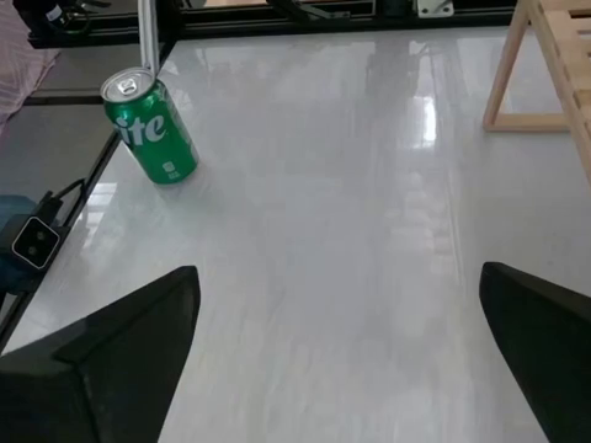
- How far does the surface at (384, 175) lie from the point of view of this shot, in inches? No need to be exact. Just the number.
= 18
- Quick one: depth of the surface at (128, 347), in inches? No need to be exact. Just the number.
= 3
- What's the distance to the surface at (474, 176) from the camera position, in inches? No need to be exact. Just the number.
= 17
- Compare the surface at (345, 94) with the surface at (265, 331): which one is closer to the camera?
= surface at (265, 331)
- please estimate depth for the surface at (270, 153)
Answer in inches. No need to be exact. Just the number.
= 20
